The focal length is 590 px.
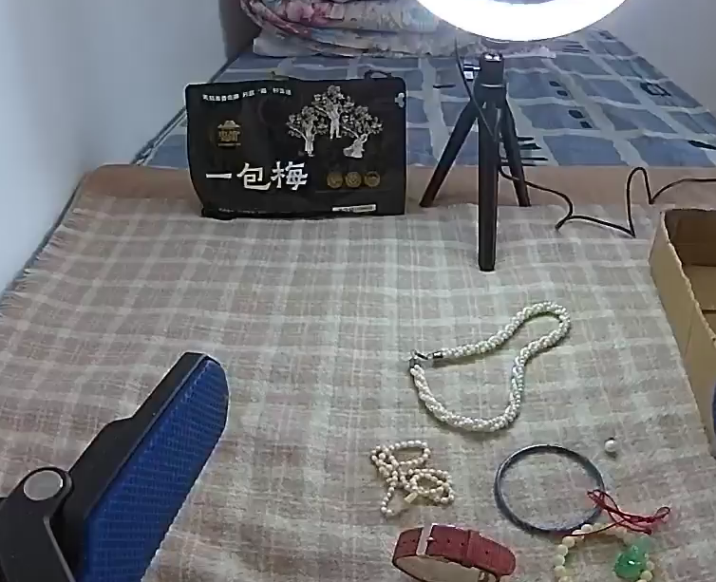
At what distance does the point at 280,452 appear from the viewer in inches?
15.26

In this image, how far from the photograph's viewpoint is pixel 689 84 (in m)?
1.624

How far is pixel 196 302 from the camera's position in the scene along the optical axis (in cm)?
51.6

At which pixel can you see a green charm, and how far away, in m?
(633, 560), 0.296 m

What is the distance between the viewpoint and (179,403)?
10.0 cm

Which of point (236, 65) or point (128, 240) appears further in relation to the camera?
point (236, 65)

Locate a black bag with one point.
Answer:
(295, 148)

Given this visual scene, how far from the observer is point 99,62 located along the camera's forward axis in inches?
27.21

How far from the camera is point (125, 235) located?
61.0 cm

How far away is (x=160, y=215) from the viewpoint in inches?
25.20

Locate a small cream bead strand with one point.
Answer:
[409,478]

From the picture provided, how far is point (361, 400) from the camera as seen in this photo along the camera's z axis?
1.392 ft

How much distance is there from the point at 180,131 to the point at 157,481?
883 mm

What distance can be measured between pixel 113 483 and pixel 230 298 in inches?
17.73

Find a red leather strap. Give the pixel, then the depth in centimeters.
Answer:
(455,558), 26.9 centimeters

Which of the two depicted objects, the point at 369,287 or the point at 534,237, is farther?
the point at 534,237

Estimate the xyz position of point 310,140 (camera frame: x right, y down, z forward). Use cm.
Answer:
(-5.2, -15.4, 59.5)

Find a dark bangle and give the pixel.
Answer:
[550,490]

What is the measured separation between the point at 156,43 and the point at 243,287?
558mm

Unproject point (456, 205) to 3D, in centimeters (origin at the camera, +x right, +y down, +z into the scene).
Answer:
(11.0, -9.6, 64.6)

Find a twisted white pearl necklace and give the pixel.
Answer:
(498, 368)

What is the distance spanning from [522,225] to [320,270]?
22.3 centimetres

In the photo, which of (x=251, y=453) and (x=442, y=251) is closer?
(x=251, y=453)
